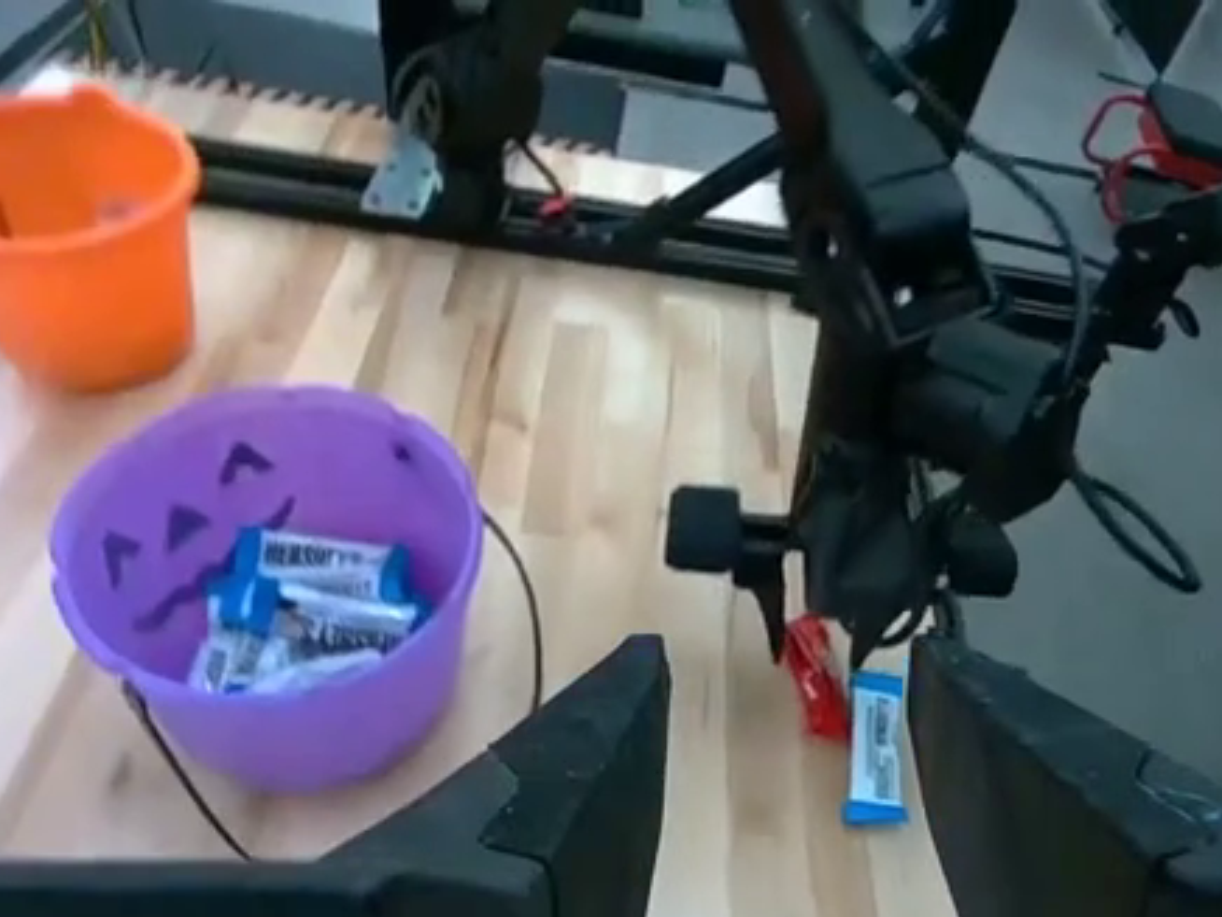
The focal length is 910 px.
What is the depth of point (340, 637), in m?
0.48
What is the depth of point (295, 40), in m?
2.74
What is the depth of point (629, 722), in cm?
8.1
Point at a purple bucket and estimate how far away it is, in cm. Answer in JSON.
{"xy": [312, 461], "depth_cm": 47.7}
